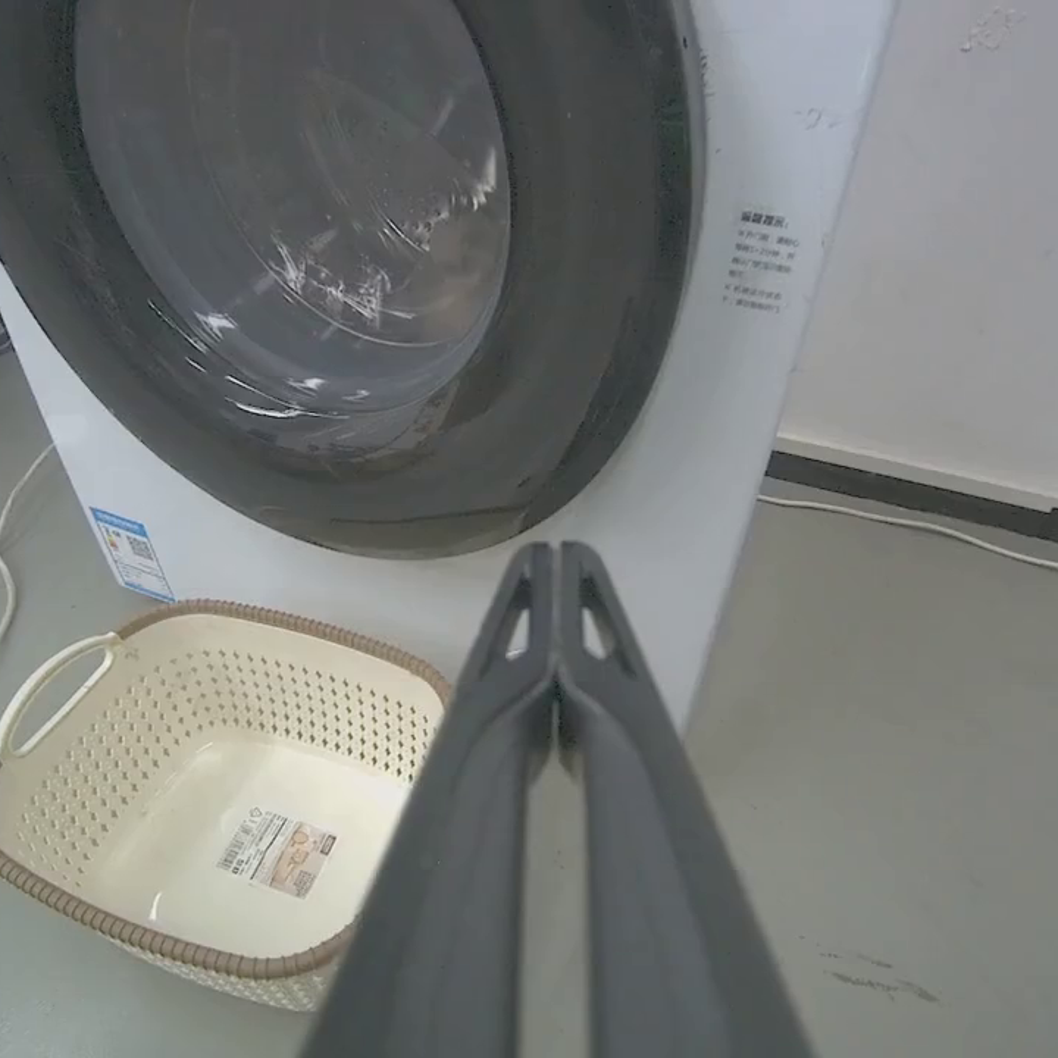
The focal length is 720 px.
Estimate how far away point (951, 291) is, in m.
0.804
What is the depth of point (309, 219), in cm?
46.7
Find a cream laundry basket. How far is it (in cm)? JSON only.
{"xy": [185, 813], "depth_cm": 60.2}
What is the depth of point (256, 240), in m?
0.491
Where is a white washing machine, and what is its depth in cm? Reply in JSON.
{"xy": [401, 240], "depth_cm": 44.8}
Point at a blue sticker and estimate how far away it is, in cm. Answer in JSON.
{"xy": [127, 538], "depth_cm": 70.3}
